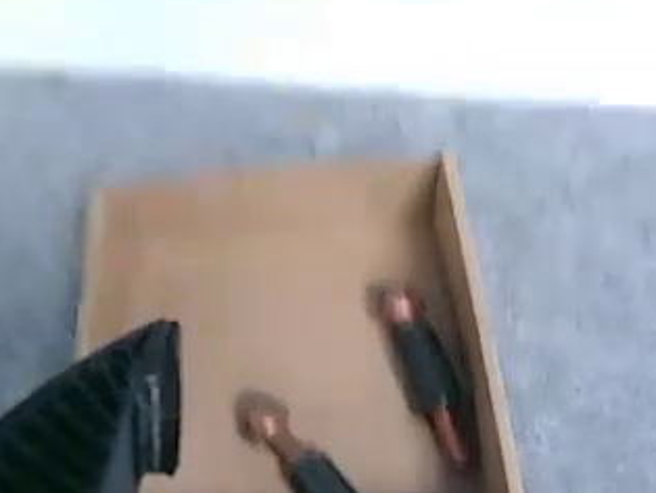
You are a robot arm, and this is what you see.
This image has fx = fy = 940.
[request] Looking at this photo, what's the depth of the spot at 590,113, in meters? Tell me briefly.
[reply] The spot at 590,113 sits 0.457 m from the camera.
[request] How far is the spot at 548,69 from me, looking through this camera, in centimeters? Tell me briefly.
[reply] The spot at 548,69 appears at a camera distance of 45.2 cm.
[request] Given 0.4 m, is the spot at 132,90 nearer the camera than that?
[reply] no
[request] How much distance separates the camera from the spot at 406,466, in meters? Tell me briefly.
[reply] The estimated depth of the spot at 406,466 from the camera is 0.372 m.
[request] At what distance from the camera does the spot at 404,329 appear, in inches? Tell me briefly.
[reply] The camera sees the spot at 404,329 at a depth of 15.2 in.
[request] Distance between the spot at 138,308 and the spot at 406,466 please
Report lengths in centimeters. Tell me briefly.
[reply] The 3D distance between the spot at 138,308 and the spot at 406,466 comes to 13.3 cm.
